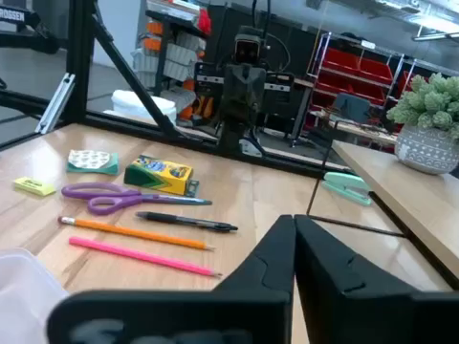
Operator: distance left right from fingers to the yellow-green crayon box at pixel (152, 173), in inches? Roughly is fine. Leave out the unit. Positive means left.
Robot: +7
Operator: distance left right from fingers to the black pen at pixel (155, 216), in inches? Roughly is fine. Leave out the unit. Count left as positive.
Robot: +6
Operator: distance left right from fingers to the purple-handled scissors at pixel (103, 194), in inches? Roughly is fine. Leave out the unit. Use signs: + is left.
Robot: +9
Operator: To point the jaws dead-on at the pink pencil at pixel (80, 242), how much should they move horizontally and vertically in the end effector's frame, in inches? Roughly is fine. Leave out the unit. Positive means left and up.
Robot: (+8, -5)
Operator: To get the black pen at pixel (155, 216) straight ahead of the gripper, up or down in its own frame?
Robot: down
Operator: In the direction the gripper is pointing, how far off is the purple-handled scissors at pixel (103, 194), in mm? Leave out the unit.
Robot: 293
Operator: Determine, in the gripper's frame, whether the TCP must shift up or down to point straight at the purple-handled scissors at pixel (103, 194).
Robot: down
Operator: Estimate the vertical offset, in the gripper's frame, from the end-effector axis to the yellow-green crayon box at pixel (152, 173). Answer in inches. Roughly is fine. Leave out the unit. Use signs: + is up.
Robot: -5
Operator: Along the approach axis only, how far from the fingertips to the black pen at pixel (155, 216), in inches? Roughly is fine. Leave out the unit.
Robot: 11
